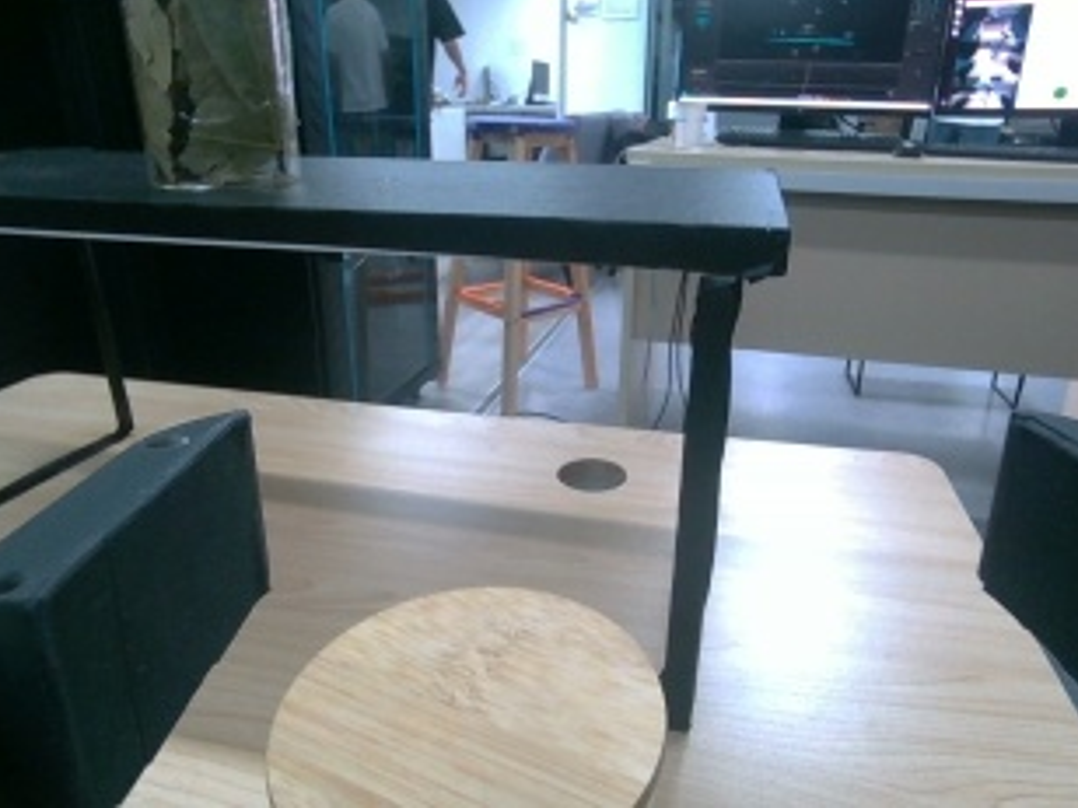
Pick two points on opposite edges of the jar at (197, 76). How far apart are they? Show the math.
True span ~ 5.9 cm
Edge pixels: (133, 83), (290, 68)
Span in pixels = sqrt((290 - 133)**2 + (83 - 68)**2) = 158 px
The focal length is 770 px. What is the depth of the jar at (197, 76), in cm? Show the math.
Distance = focal length * true span / span in pixels = 770 * 5.9 / 158 = 28.8 cm
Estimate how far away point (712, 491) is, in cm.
25.0
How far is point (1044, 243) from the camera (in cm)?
142.7
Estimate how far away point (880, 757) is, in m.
0.294
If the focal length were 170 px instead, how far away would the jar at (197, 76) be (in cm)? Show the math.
Distance = focal length * true span / span in pixels = 170 * 5.9 / 158 = 6.3 cm
